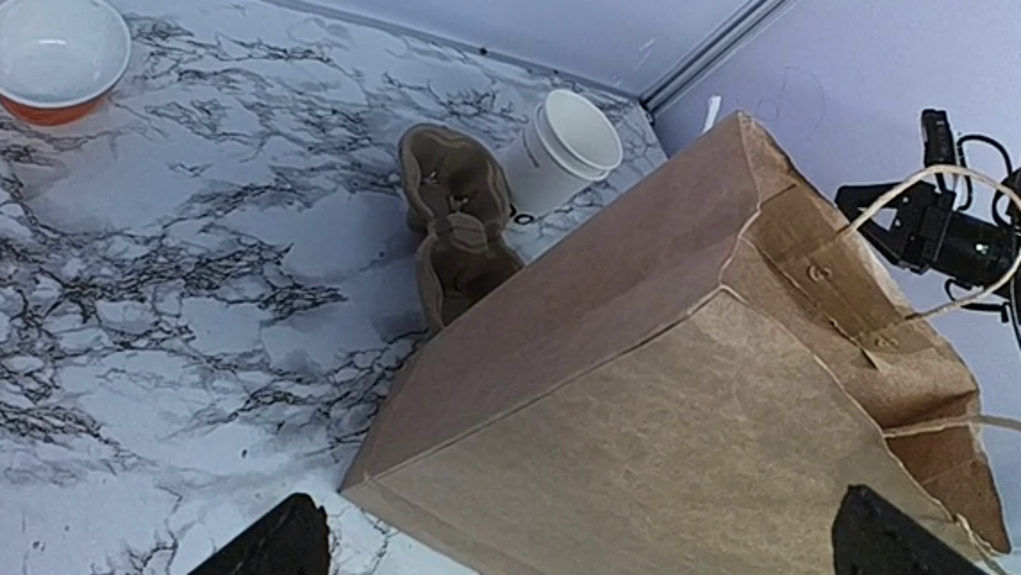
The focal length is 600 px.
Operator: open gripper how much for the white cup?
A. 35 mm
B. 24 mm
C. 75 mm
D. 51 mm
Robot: C. 75 mm
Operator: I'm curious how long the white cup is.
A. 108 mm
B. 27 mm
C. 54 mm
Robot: A. 108 mm
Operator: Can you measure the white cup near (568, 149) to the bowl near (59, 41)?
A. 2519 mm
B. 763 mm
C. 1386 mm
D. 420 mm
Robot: D. 420 mm
